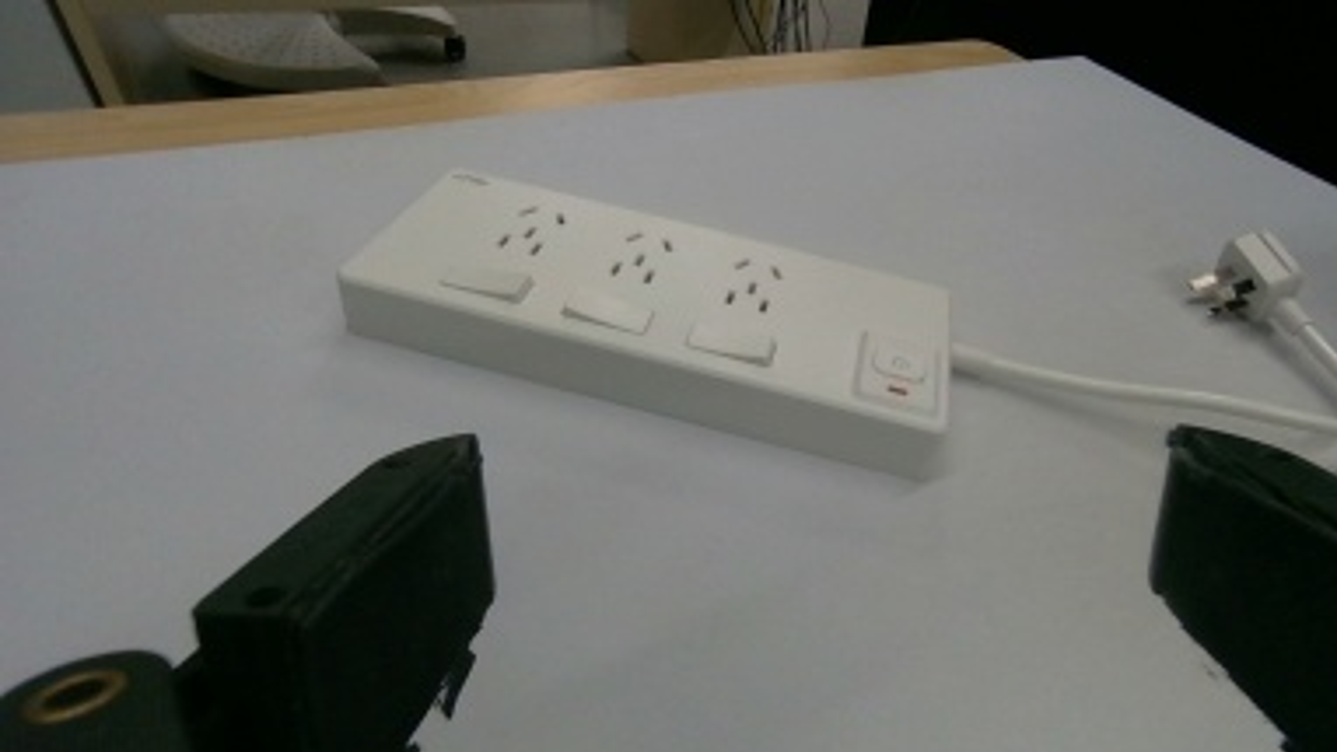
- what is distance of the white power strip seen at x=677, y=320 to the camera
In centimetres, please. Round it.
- Somewhere near 27 centimetres.
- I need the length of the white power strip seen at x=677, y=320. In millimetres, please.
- 210 millimetres end to end.
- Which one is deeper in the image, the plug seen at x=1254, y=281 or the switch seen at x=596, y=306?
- The plug is the farther one.
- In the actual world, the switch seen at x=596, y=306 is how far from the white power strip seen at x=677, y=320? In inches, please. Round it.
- Just about 1 inch.
